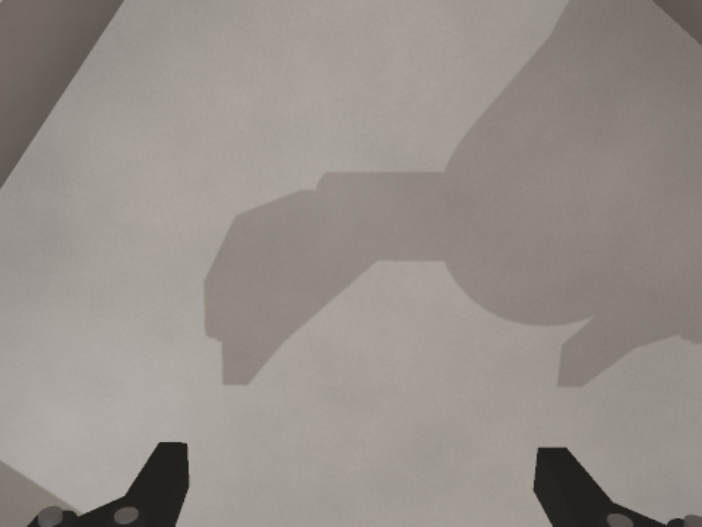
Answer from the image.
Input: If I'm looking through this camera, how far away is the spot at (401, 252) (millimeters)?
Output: About 173 mm
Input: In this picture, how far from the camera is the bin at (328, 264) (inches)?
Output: About 6.8 in
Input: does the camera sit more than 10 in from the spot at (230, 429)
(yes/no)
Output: No
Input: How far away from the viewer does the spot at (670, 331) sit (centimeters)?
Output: About 18.2 cm
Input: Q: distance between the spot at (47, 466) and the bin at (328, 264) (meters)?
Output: About 0.105 m
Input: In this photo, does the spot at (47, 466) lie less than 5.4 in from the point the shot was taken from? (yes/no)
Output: No
